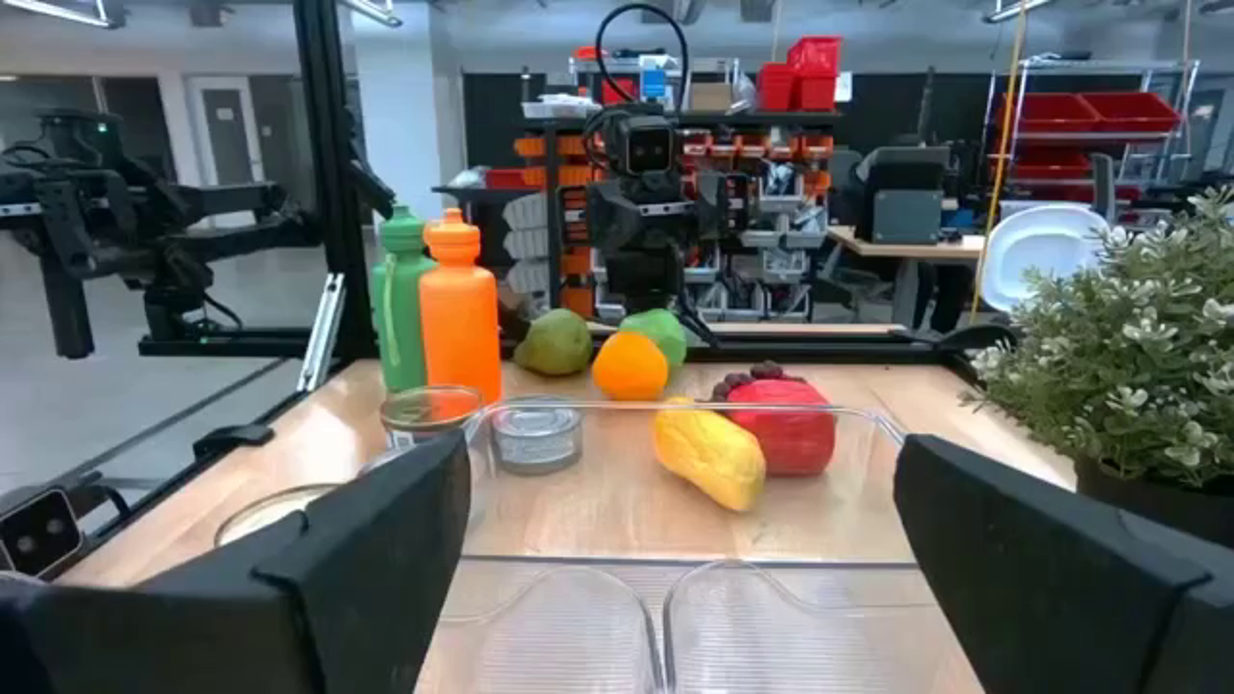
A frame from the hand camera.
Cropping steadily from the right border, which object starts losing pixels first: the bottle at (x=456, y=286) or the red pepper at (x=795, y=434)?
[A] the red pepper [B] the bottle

A

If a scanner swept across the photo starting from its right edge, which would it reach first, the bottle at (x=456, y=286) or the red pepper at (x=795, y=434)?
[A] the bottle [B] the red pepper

B

